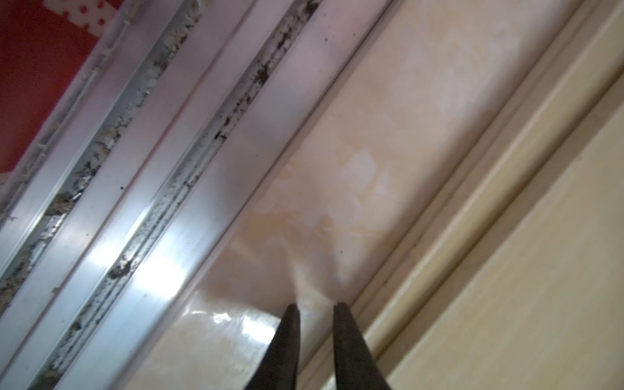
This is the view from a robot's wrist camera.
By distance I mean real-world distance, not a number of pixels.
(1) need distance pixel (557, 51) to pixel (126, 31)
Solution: 18.8 cm
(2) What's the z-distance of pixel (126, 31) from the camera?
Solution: 9.8 cm
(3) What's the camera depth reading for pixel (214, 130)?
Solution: 9.3 cm
